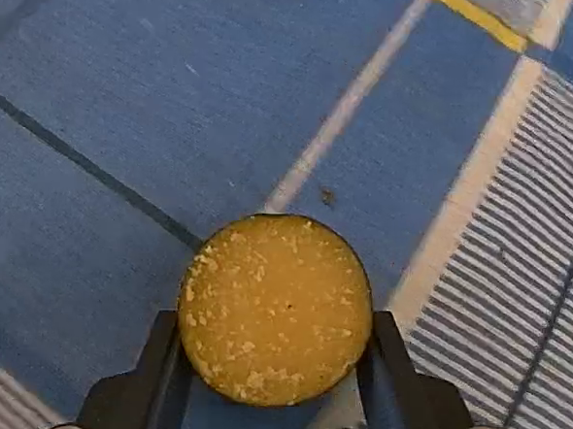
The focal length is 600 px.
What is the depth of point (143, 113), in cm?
15.2
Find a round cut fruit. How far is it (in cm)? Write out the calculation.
Position in the image: (274, 314)
Edge pixels: (177, 308), (372, 314)
Size in pixels = sqrt((372 - 177)^2 + (314 - 308)^2) = 195 px
Physical size: about 3.6 cm
Distance from the camera = focal length * physical size / size in pixels = 600 * 3.6 / 195 = 11.1 cm
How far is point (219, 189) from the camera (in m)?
0.146
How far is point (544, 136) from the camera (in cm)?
16.1
